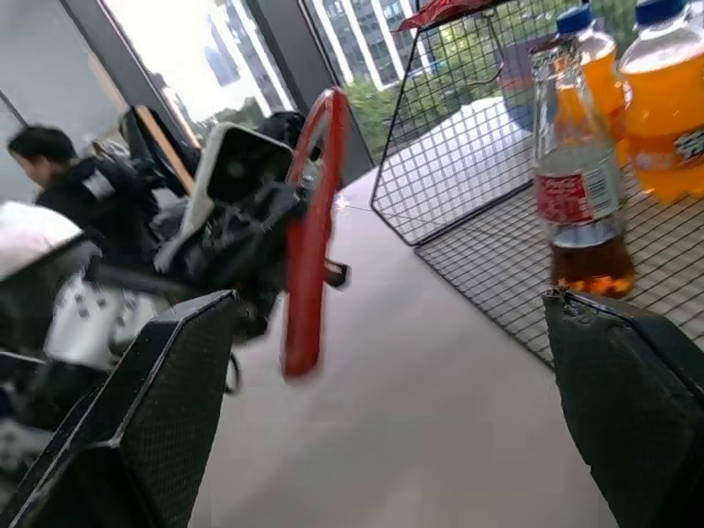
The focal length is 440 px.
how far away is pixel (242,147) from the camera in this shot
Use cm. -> 23.8cm from the camera.
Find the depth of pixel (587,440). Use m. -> Estimated at 0.082m.
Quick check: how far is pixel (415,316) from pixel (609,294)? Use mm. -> About 147mm.
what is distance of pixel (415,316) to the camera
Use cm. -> It's 36.6cm away.
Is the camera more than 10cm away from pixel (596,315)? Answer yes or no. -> No
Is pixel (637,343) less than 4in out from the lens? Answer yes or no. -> Yes
